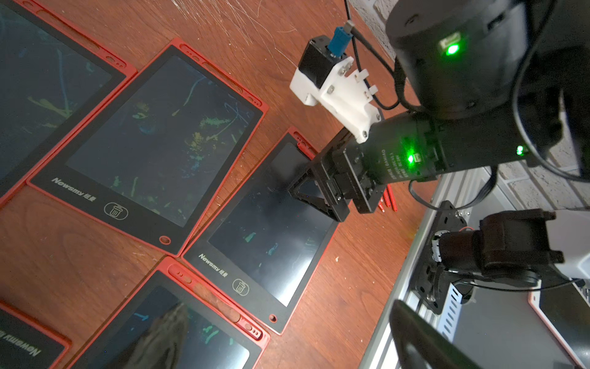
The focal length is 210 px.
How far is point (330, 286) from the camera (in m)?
0.281
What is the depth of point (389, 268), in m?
0.326
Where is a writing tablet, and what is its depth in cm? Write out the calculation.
Location: (257, 250)
Edges: (236, 192), (319, 259)
Size in pixels = √((319 - 236)² + (259 - 192)²) = 107 px
Actual size ≈ 13.8 cm
Depth = focal length · actual size / size in pixels = 210 · 13.8 / 107 = 27.1 cm
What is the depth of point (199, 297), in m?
0.219
